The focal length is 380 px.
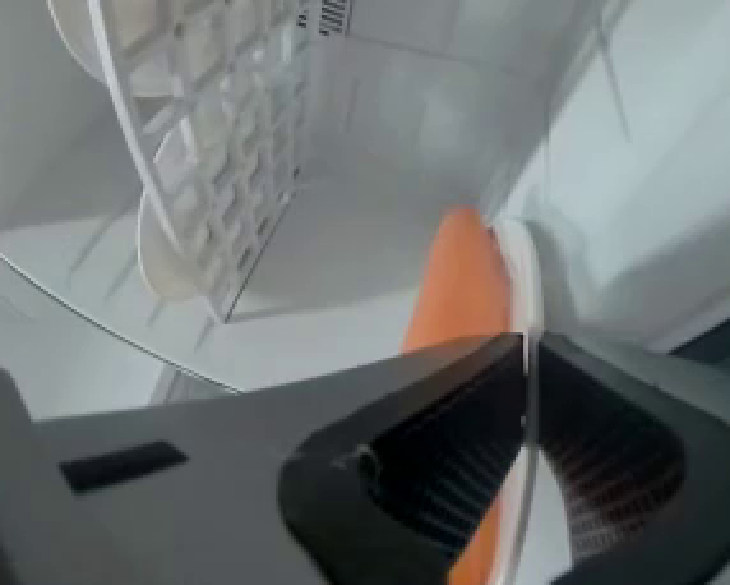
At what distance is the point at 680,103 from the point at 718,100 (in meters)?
0.015

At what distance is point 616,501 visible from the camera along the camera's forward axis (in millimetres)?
79

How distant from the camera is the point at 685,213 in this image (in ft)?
0.223

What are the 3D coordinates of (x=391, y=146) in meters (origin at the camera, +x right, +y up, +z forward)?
(0.018, 0.121, 0.322)

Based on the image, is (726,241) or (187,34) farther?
(187,34)

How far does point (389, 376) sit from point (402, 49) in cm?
23.4

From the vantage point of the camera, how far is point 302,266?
32.6cm

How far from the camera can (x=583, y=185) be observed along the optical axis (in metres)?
0.125

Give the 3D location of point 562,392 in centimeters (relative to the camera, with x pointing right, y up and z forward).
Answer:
(4.9, -2.9, 9.7)

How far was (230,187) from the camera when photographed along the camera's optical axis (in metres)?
0.234

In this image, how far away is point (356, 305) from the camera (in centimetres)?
31.7

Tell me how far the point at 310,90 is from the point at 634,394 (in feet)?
0.961

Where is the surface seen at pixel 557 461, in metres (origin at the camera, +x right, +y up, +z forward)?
(0.051, -0.053, 0.109)

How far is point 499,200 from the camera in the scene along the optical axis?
0.252 meters

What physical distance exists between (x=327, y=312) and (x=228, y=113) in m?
0.163

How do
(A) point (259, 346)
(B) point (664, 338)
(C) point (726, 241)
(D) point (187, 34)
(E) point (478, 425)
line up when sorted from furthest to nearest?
(A) point (259, 346) → (D) point (187, 34) → (E) point (478, 425) → (B) point (664, 338) → (C) point (726, 241)

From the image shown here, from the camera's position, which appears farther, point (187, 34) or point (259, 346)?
point (259, 346)

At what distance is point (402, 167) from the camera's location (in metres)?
0.339

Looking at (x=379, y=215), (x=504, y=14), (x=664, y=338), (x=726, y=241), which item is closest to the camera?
(x=726, y=241)

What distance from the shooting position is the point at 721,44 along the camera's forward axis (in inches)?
2.02

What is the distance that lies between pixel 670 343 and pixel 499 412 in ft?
0.162

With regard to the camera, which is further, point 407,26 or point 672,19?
point 407,26

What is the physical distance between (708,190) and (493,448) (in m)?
0.089
